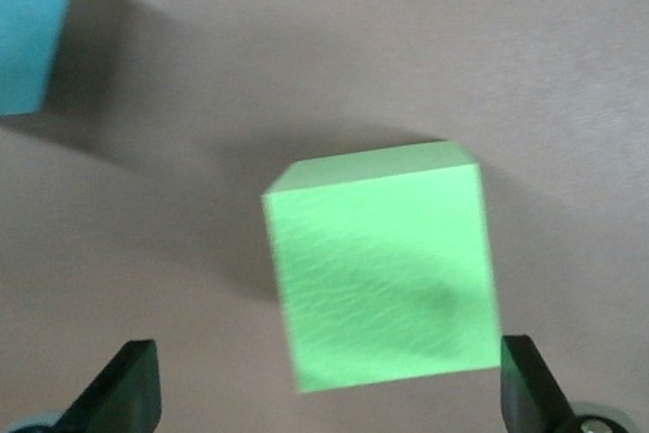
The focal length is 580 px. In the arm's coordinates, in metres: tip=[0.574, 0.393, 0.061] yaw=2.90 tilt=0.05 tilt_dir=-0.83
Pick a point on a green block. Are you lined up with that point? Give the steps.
Green block: pixel (382, 265)
Spot straight below the gripper: (332, 342)
Gap right in the image ≈ 0.014 m
Gap up in the image ≈ 0.022 m
Image right, in the arm's axes = (cos(yaw), sin(yaw)) = (cos(2.90), sin(2.90)) = (-0.971, 0.239)
Image up, in the arm's axes = (-sin(yaw), cos(yaw)) = (-0.239, -0.971)
Move = gap right · image right + gap up · image up = 0.014 · (-0.971, 0.239) + 0.022 · (-0.239, -0.971) = (-0.019, -0.018) m
Goal = tip + move = (0.574, 0.393) + (-0.019, -0.018) = (0.555, 0.375) m
Length of the move = √((-0.019)² + (-0.018)²) = 0.026 m
Lined up (within 0.02 m)? 0.026 ≥ 0.02, so no
